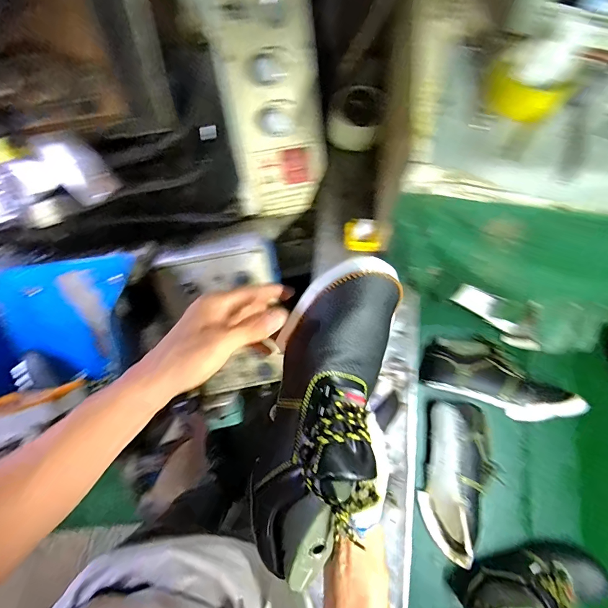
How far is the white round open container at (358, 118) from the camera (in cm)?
83.8
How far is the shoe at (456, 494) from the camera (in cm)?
74.4
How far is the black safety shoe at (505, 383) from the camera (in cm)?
76.7
